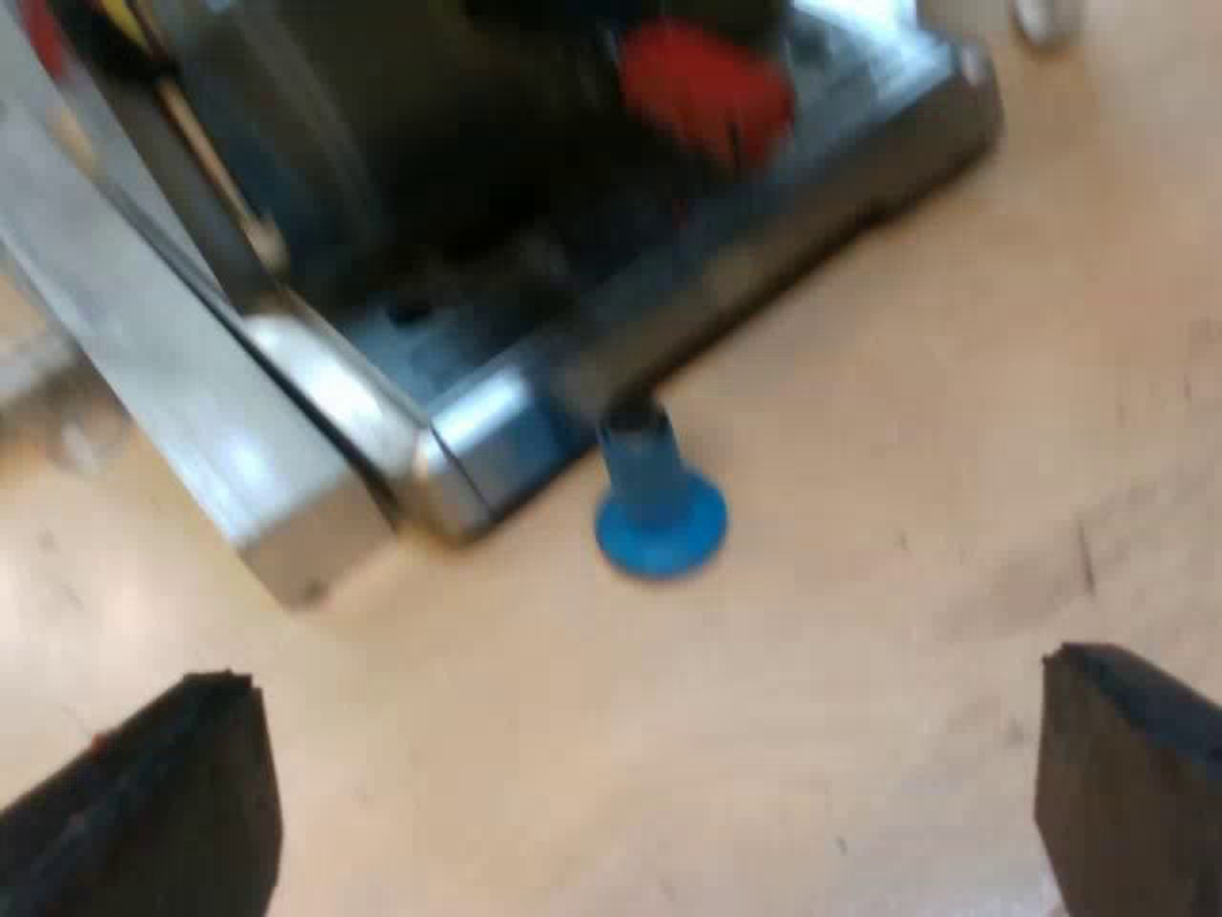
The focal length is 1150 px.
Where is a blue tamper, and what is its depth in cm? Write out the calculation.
Location: (659, 507)
Opposite edges: (602, 495), (722, 495)
Size in the image = 722 − 602 = 120 px
Actual size ≈ 4.6 cm
Distance = focal length × actual size / size in the image = 1150 × 4.6 / 120 = 44.1 cm
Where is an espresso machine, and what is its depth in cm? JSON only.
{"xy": [306, 411], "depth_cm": 45.9}
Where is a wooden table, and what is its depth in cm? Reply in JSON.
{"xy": [917, 497], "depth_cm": 43.2}
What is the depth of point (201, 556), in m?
0.480
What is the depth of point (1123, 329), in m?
0.462
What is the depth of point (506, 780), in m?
0.395
